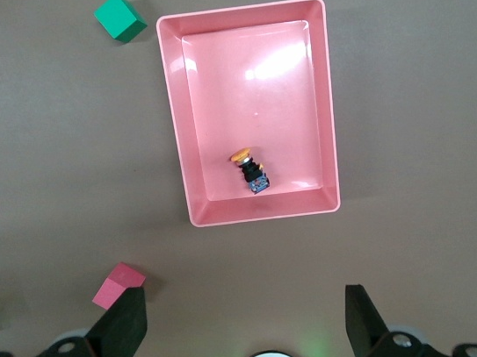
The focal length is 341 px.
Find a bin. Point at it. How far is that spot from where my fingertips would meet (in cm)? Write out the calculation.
Where the fingertips would meet: at (245, 290), depth ≈ 16.4 cm
Bin: at (240, 11), depth ≈ 49.0 cm
Ahead = object depth − fingertip depth = 49.0 − 16.4 = 32.6 cm
Right of the fingertips ≈ -3.0 cm
Down from the fingertips ≈ -28.6 cm
Distance = √(ahead² + right² + down²) = √(32.6² + (-3.0)² + (-28.6)²) = 43.5 cm
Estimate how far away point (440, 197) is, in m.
0.640
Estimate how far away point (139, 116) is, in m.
0.608
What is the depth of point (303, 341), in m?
0.712
